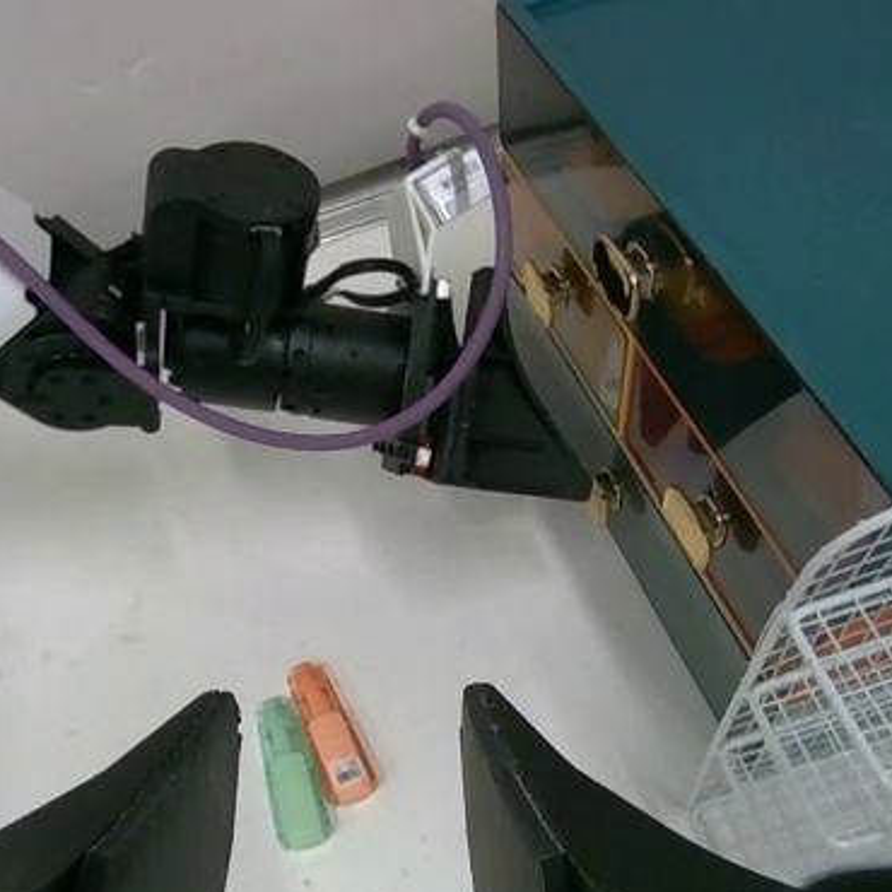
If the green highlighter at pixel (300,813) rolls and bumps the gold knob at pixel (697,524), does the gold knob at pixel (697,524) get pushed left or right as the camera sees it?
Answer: Right
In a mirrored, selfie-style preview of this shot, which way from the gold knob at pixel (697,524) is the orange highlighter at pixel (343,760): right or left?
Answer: Right
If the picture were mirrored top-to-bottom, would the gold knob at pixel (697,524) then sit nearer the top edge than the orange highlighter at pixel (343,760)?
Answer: No
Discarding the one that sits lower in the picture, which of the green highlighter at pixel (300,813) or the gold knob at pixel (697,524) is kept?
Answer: The gold knob
